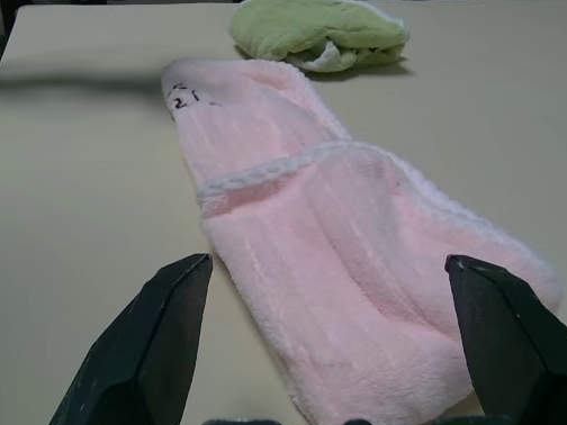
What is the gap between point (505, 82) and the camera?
0.469m

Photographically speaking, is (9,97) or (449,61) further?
(449,61)

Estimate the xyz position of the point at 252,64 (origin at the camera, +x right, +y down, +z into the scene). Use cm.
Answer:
(-2.7, -13.1, 39.9)

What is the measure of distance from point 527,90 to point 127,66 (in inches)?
15.60

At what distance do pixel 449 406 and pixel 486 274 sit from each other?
7.8cm

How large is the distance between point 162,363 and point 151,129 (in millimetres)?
262

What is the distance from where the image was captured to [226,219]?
228mm

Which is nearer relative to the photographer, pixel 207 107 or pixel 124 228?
pixel 124 228

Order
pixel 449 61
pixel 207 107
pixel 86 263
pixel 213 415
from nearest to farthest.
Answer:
1. pixel 213 415
2. pixel 86 263
3. pixel 207 107
4. pixel 449 61

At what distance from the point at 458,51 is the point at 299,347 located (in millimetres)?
504

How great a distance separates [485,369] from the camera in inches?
3.85

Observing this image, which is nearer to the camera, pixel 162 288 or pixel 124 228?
pixel 162 288

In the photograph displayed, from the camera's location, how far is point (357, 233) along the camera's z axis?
213mm

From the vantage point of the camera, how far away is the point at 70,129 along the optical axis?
0.317 metres

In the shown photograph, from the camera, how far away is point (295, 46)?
0.422 meters

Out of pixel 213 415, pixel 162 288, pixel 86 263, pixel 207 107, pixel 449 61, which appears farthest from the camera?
pixel 449 61

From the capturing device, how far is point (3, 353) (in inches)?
6.49

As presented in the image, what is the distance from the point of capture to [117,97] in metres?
0.369

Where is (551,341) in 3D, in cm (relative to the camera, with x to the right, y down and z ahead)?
(5.0, 2.4, 8.2)

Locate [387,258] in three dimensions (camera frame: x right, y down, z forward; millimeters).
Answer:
(48, 21, 202)

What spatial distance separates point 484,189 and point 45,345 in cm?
26.1

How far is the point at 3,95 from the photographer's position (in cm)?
35.9
